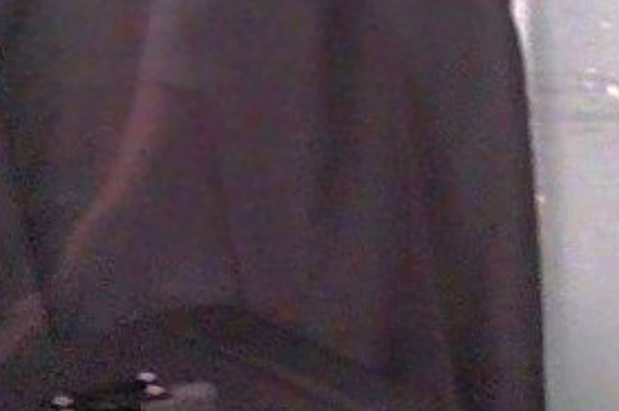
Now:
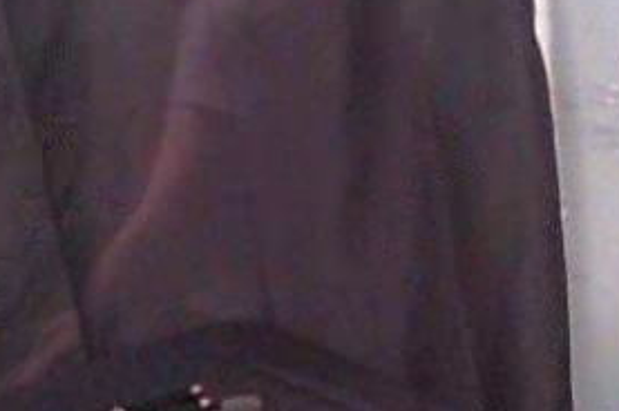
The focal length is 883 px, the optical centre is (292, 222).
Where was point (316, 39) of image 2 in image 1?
[289, 17]
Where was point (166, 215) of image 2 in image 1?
[134, 196]
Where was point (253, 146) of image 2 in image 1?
[224, 126]
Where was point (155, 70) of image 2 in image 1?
[122, 47]
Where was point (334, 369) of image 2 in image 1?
[302, 355]
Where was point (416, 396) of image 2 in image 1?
[385, 383]
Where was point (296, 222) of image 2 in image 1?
[267, 204]
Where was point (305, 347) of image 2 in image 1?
[274, 332]
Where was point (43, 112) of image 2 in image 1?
[5, 89]
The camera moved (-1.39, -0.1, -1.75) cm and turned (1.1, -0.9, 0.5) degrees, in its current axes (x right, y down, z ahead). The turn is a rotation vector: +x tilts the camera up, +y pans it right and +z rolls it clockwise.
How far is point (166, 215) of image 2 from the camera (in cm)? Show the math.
Match in image 1: (134, 196)
Lens distortion: small
Without the rotation = (134, 196) rotated by (-1.1, 0.9, -0.5) degrees = (148, 214)
Disparity in x = 148 − 166 = -18 px
Pixels from centre = 148 − 292 = -144 px
Depth = (focal length × move right − pixels from centre × move ahead) / disparity = (883 × (-1.39) − (-144) × (-1.75)) / (-18) = (-1227.37 − 252) / (-18) = -1479.37 / (-18) = 82.2 cm
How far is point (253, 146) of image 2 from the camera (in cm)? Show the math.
Match in image 1: (224, 126)
Lens distortion: small
Without the rotation = (224, 126) rotated by (-1.1, 0.9, -0.5) degrees = (237, 144)
Disparity in x = 237 − 253 = -16 px
Pixels from centre = 237 − 292 = -55 px
Depth = (focal length × move right − pixels from centre × move ahead) / disparity = (883 × (-1.39) − (-55) × (-1.75)) / (-16) = (-1227.37 − 96.25) / (-16) = -1323.62 / (-16) = 82.7 cm
